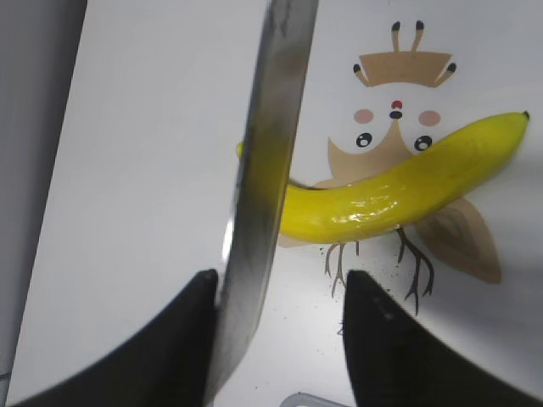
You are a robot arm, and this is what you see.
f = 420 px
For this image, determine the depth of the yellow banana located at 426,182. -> ~0.242 meters.
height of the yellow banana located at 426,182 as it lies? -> ~0.037 meters.
